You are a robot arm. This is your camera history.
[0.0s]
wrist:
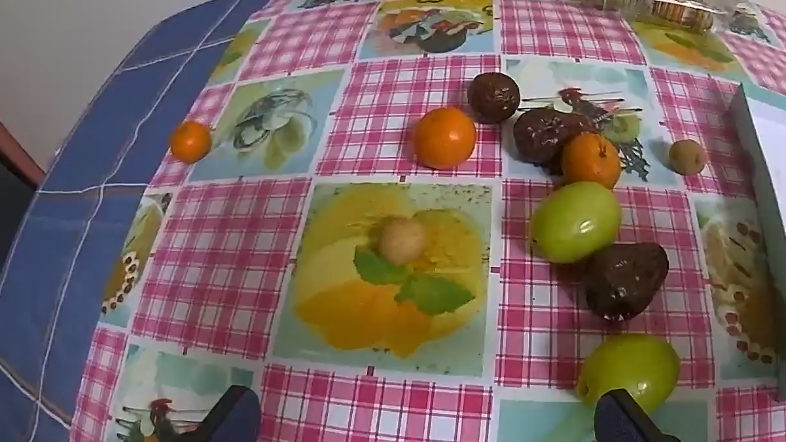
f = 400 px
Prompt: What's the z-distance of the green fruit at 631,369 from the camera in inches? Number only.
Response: 5.9

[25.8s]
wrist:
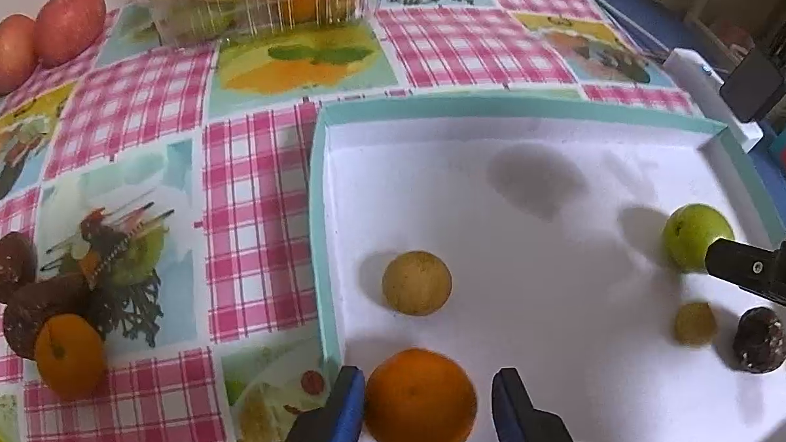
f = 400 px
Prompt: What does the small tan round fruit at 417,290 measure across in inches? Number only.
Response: 1.1

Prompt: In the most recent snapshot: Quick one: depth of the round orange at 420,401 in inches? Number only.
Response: 4.4

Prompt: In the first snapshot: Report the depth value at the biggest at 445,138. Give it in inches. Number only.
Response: 8.7

